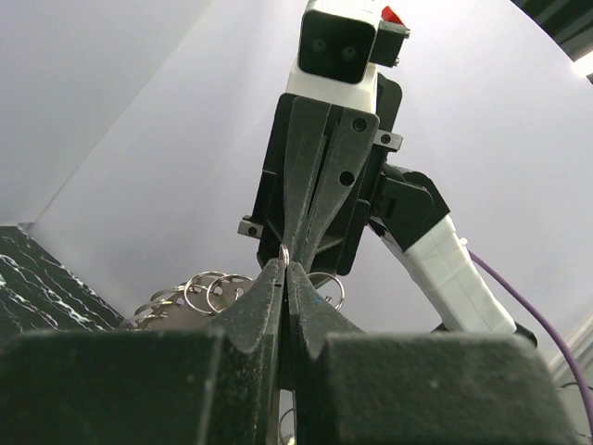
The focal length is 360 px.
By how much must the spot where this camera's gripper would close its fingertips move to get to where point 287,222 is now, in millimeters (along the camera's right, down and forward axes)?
(1, -20, 35)

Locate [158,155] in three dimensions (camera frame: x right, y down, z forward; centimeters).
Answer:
(-27.9, -15.0, 77.3)

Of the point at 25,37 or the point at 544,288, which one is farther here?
the point at 544,288

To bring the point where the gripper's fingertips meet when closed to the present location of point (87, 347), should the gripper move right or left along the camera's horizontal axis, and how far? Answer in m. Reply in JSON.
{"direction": "left", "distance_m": 0.017}

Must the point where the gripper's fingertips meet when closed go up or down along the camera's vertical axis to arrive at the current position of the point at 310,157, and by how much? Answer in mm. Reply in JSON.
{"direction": "up", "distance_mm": 56}

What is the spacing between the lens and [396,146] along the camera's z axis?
0.222 m

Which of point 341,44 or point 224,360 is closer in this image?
point 224,360

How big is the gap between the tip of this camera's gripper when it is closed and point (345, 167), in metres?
0.077

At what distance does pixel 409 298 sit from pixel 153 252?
0.544 metres

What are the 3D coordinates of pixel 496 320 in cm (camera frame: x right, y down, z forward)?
(22.6, 10.4, 39.4)

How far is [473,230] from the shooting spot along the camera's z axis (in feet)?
2.384

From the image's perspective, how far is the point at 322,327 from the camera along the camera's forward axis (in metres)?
0.080

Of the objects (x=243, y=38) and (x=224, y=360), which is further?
(x=243, y=38)

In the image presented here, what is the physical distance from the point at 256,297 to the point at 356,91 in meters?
0.167

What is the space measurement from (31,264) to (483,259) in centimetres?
88.2

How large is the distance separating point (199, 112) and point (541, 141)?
691 millimetres

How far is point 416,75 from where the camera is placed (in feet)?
2.336

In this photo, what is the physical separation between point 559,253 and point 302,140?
0.752 metres

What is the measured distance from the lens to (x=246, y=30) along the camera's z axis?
2.445ft

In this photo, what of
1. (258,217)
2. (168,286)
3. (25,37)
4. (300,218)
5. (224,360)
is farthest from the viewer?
(168,286)

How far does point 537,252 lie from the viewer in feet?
2.373

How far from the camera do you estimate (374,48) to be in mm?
208

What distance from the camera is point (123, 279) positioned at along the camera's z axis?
78.5cm

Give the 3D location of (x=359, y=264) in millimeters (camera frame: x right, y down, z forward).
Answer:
(143, 80, 739)

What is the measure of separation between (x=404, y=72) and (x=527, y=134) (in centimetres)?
27.1

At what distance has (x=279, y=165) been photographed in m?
0.227

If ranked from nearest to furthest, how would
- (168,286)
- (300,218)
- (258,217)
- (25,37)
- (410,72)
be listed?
(300,218) → (258,217) → (25,37) → (410,72) → (168,286)
